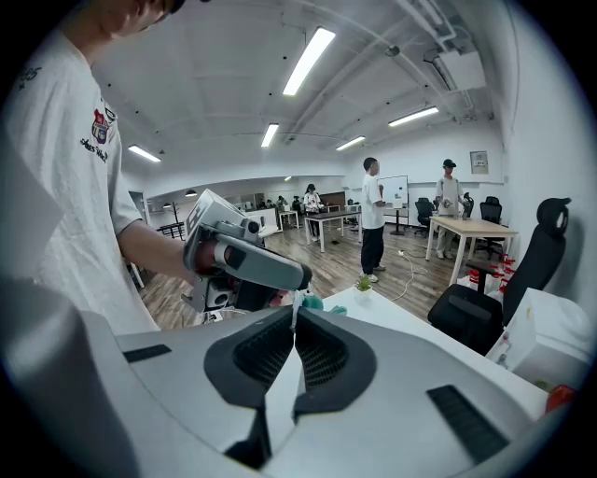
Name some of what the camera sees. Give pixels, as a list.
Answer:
- pouch (296, 309)

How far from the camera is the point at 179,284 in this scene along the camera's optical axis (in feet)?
7.234

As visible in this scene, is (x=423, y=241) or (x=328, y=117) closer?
(x=423, y=241)

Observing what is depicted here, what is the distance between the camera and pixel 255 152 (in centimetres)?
460.5

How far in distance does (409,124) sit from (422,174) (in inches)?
59.52

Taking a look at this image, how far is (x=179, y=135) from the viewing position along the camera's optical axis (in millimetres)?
3072

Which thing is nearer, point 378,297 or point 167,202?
point 378,297

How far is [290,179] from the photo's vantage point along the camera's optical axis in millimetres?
6542

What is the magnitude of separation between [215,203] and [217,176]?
18.002ft

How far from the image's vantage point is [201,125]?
9.657 ft

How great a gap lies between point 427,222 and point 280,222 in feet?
16.305

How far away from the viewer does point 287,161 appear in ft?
16.599

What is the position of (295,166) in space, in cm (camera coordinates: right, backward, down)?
(-2.8, -519.2, -275.7)

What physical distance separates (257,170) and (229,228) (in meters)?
5.410

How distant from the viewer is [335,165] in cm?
565.8

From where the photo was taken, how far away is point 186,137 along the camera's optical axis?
10.760 ft

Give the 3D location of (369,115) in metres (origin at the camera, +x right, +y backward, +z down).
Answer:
(2.037, -2.923, -3.365)

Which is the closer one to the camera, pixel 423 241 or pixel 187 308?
pixel 187 308
